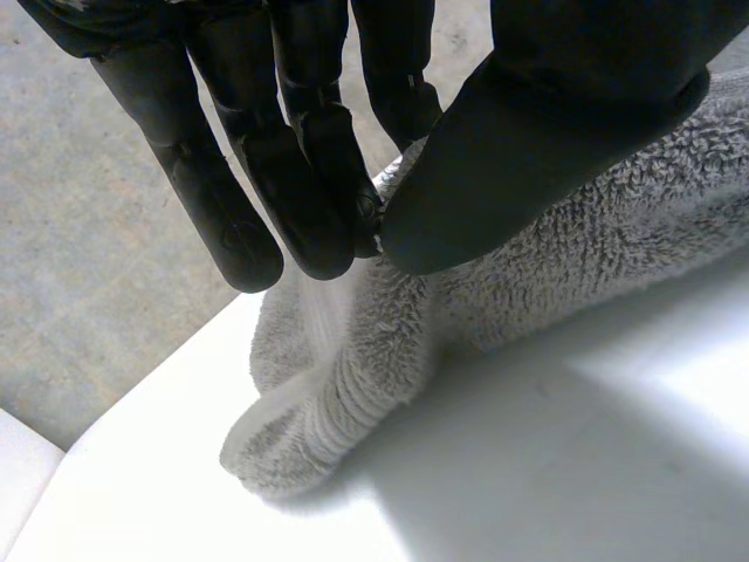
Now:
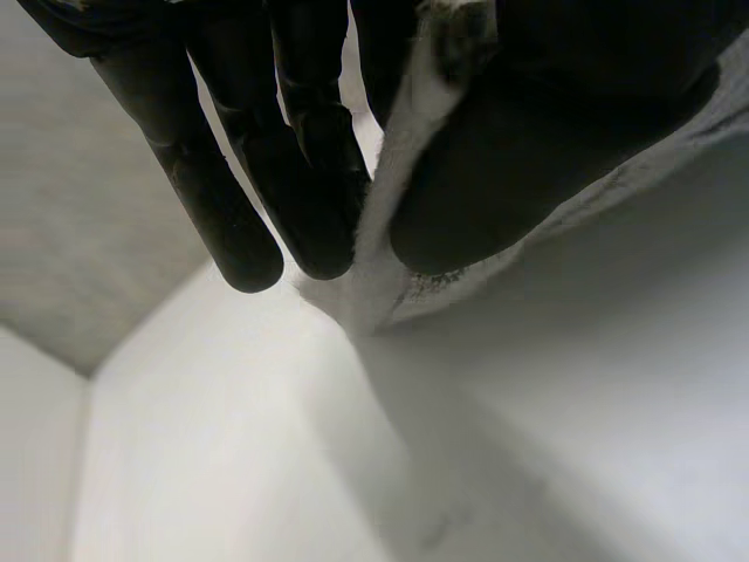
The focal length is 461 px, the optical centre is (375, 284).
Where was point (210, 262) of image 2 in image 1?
[206, 327]
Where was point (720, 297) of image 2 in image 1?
out of view
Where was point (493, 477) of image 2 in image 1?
out of view
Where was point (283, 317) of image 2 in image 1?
[231, 406]
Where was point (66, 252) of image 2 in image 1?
[53, 313]
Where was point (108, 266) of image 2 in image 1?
[97, 328]
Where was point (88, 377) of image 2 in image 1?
[67, 450]
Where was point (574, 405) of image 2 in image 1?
out of view
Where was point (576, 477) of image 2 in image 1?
out of view
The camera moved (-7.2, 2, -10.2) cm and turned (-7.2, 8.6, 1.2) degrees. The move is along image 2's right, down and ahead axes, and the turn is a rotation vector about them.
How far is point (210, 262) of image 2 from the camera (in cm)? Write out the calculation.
Match in image 1: (206, 327)
Lens distortion: small
Corrected for the turn = (206, 327) rotated by (7.2, -8.6, -1.2) degrees = (124, 274)
Parallax in x = 124 - 210 = -86 px
Pixels from centre = 124 - 375 = -251 px
Depth = (focal length * move right - pixels from centre * move ahead) / parallax = (461 * (-7.2) - (-251) * (-10.2)) / (-86) = (-3319.2 - 2560.2) / (-86) = -5879.4 / (-86) = 68.4 cm
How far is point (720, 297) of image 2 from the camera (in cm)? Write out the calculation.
Match in image 1: out of view, so can't triangulate
Depth ≈ 21.1 cm
